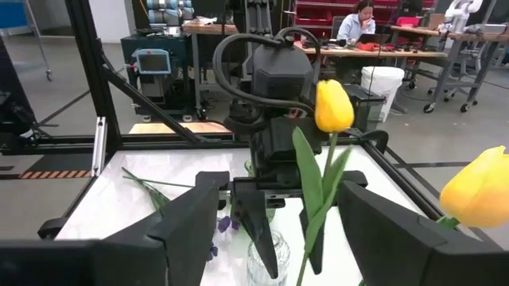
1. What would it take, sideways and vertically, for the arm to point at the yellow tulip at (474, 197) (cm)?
right 10.5 cm, down 1.8 cm
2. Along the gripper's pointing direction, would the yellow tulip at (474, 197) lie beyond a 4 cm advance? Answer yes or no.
no
